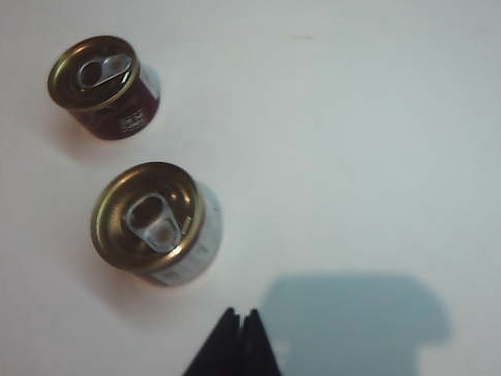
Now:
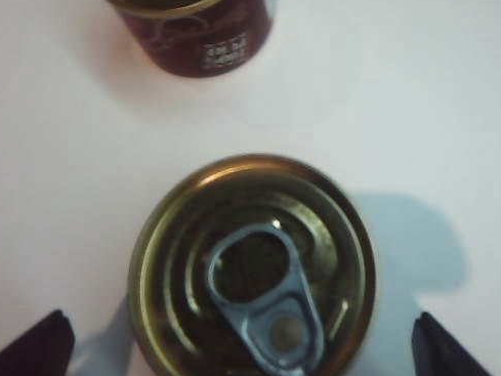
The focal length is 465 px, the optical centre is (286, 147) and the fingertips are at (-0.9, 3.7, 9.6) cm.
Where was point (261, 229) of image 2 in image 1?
[150, 196]
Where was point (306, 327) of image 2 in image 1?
[173, 230]
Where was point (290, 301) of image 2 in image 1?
[165, 222]
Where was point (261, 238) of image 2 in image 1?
[150, 199]
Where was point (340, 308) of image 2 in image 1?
[187, 220]
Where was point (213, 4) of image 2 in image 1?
[118, 97]
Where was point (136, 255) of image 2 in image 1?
[93, 216]
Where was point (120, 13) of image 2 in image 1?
[70, 113]
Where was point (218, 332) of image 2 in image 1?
[134, 241]
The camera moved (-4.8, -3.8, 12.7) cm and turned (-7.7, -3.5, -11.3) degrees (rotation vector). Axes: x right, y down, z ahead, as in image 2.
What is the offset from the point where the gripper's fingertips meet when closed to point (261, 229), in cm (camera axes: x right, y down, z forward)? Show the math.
Match in image 1: (150, 196)
Lens distortion: small
With the camera's turn undone = (150, 196) rotated by (7.7, 3.5, 11.3) degrees = (180, 109)
Parallax in y = 109 − 229 = -120 px
Pixels from centre = 109 − 147 = -38 px
Depth = (focal length × move down − pixels from centre × move ahead) / parallax = (465 × (-3.8) − (-38) × 12.7) / (-120) = (-1767 − (-482.6)) / (-120) = -1284.4 / (-120) = 10.7 cm
Right of the camera = (x − centre x) × depth / focal length = (261 − 286) × 10.7 / 465 = -0.6 cm
Down from the camera = (y − centre y) × depth / focal length = (229 − 147) × 10.7 / 465 = 1.9 cm
Offset = (right, down, depth) − fingertips = (-0.6, 1.9, 10.7) − (-0.9, 3.7, 9.6) = (0.3, -1.8, 1.1) cm
Between the fingers? no
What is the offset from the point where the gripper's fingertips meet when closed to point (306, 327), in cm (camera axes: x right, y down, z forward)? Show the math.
Match in image 1: (173, 230)
Lens distortion: small
With the camera's turn undone = (173, 230) rotated by (7.7, 3.5, 11.3) degrees = (196, 146)
Parallax in y = 146 − 327 = -181 px
Pixels from centre = 146 − 147 = -1 px
Depth = (focal length × move down − pixels from centre × move ahead) / parallax = (465 × (-3.8) − (-1) × 12.7) / (-181) = (-1767 − (-12.7)) / (-181) = -1754.3 / (-181) = 9.7 cm
Right of the camera = (x − centre x) × depth / focal length = (306 − 286) × 9.7 / 465 = 0.4 cm
Down from the camera = (y − centre y) × depth / focal length = (327 − 147) × 9.7 / 465 = 3.8 cm
Offset = (right, down, depth) − fingertips = (0.4, 3.8, 9.7) − (-0.9, 3.7, 9.6) = (1.3, 0.1, 0.1) cm
Between the fingers? yes
